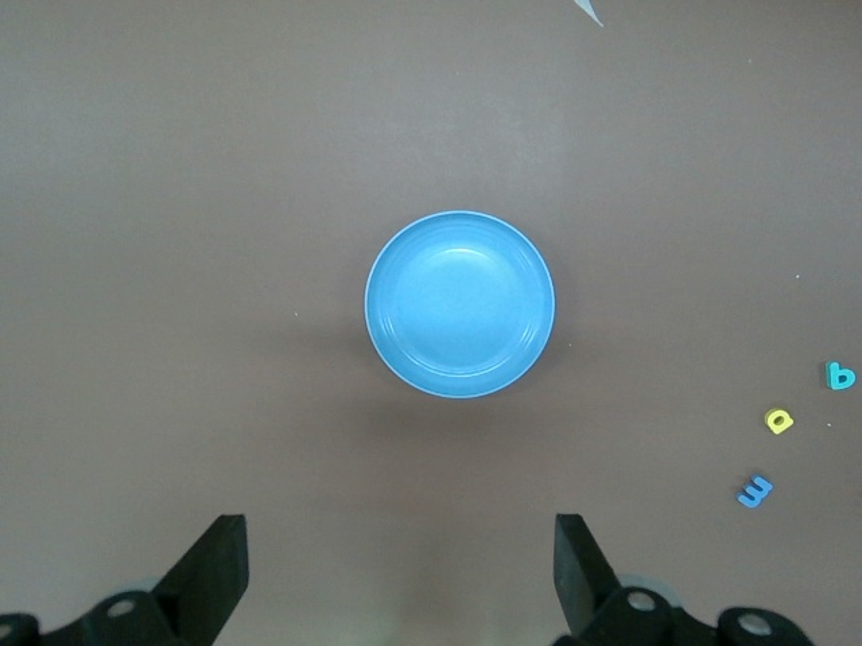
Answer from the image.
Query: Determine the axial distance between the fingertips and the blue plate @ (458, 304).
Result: About 40.1 cm, forward only.
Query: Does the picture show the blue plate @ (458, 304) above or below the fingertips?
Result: In the picture, the blue plate @ (458, 304) is above the fingertips.
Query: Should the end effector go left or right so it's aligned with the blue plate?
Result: Should be right.
